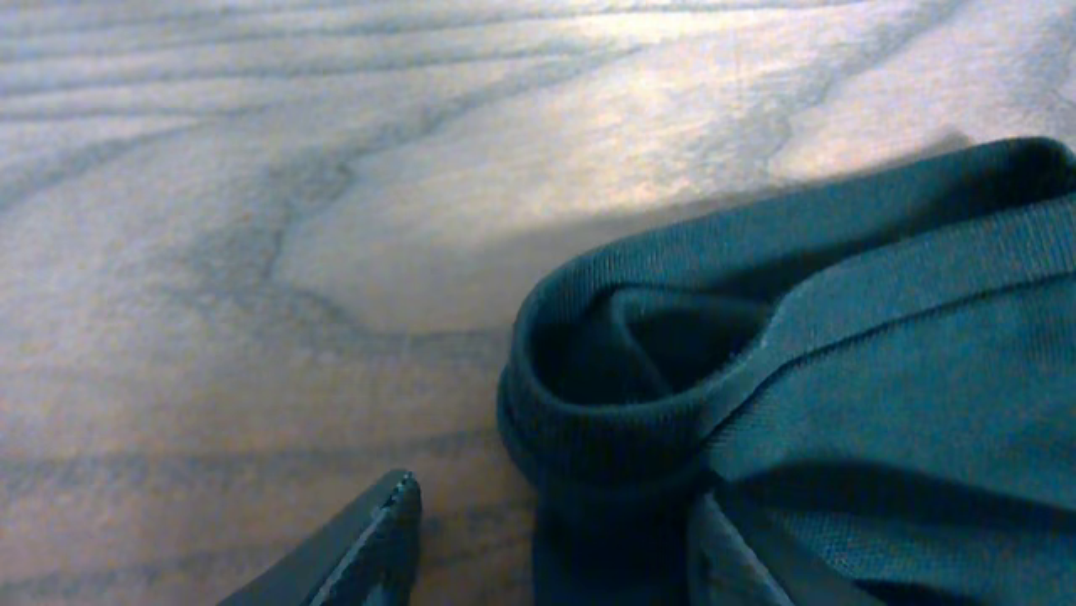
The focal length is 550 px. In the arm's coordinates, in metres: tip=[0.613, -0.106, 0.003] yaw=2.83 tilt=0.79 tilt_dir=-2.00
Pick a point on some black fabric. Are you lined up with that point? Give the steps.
Black fabric: at (801, 350)
Going straight down, the gripper lands at: (536, 497)
Offset right in the image: about 0.047 m
Offset up in the image: about 0.026 m
Image right, in the arm's axes = (cos(yaw), sin(yaw)) = (cos(2.83), sin(2.83)) = (-0.952, 0.307)
Image up, in the arm's axes = (-sin(yaw), cos(yaw)) = (-0.307, -0.952)
Move = offset right * image right + offset up * image up = 0.047 * (-0.952, 0.307) + 0.026 * (-0.307, -0.952) = (-0.053, -0.010) m
Goal = tip + move = (0.613, -0.106) + (-0.053, -0.010) = (0.560, -0.116) m
Distance to move = sqrt((-0.053)^2 + (-0.010)^2) = 0.054 m
Lined up (within 0.02 m)? 0.054 >= 0.02, so no
